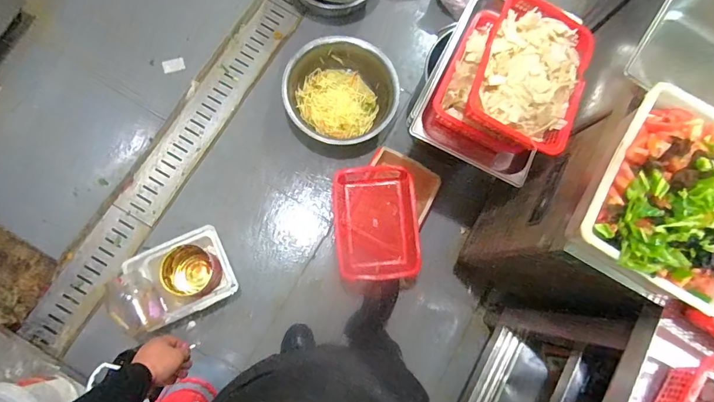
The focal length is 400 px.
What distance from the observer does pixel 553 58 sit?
37.24 inches

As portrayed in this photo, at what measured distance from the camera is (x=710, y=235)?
59.1 cm

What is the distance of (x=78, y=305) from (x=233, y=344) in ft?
1.823

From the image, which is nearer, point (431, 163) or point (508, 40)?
point (508, 40)

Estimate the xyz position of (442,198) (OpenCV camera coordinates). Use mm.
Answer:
(332, -8, 1569)

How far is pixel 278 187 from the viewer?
1.498 m

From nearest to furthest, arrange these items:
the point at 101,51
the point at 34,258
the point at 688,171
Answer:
1. the point at 688,171
2. the point at 34,258
3. the point at 101,51

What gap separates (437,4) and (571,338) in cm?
137.8

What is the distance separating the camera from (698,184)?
0.594m

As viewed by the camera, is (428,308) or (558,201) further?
(428,308)

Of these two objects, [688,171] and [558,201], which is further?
[558,201]

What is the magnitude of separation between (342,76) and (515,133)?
854 mm

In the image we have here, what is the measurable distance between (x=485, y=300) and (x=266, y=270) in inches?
31.28

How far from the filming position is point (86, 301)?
4.513 feet

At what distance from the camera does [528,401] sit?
119.4 centimetres

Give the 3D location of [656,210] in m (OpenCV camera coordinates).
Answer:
(0.446, 0.014, 0.609)

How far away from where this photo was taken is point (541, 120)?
3.072 ft

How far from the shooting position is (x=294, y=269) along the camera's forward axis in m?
1.438

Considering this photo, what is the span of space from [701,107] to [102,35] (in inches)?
75.39

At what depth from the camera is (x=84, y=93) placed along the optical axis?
166.2cm

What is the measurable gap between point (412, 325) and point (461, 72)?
96.2 centimetres

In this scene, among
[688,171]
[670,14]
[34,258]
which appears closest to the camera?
[688,171]

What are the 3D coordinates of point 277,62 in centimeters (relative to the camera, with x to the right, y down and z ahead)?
(-32.3, -56.2, 161.5)
